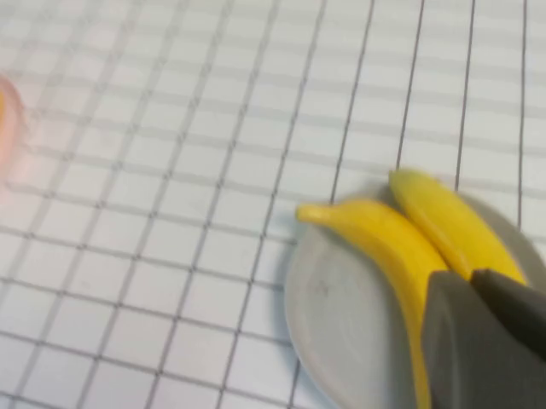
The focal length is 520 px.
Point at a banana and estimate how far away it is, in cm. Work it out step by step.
Pixel: (461, 236)
Endpoints: (436, 245), (474, 213)
Apparent span = sqrt((474 - 436)**2 + (245 - 213)**2) = 50 px
Physical span ~ 3.5 cm
Distance from the camera = focal length * physical span / apparent span = 520 * 3.5 / 50 = 36.4 cm
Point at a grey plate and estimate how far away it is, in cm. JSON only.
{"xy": [344, 315], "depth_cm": 38.6}
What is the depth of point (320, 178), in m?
0.448
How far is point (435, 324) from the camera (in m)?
0.094
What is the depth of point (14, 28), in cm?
58.7
